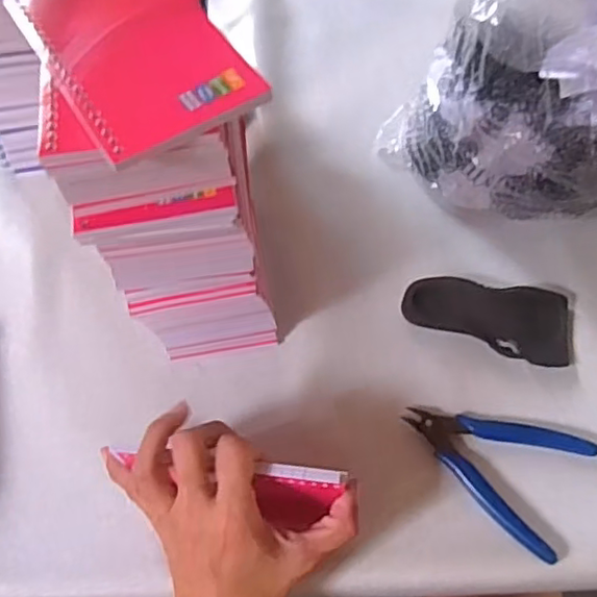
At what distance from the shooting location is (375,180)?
55.4cm

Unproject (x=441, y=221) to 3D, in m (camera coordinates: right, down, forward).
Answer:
(0.119, -0.065, 0.539)

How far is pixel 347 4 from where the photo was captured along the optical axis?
67.6 centimetres

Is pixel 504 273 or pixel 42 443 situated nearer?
pixel 42 443

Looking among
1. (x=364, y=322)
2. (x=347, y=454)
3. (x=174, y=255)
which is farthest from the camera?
(x=364, y=322)

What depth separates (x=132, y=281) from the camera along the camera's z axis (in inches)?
14.87

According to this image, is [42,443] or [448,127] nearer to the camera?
[42,443]

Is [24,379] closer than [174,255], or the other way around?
[174,255]

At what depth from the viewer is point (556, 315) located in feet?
1.564

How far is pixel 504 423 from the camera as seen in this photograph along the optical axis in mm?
451

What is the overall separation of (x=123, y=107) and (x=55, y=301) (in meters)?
0.249

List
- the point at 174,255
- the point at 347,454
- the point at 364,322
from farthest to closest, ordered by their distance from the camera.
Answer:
the point at 364,322, the point at 347,454, the point at 174,255

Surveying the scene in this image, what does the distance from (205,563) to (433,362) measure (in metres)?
0.212

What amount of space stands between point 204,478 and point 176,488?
1.9 centimetres

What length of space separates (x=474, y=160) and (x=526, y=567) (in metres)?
0.277

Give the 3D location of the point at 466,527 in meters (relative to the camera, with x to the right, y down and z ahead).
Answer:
(0.105, 0.144, 0.410)

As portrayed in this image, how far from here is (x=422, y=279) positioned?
48.2 cm

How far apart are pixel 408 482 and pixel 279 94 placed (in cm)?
36.6

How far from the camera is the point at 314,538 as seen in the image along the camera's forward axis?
360 mm

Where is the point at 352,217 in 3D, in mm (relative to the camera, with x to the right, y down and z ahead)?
(44, -67, 527)

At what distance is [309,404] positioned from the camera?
17.95 inches

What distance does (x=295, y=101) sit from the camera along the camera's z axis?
0.596m

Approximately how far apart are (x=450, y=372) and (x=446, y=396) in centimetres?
1.8
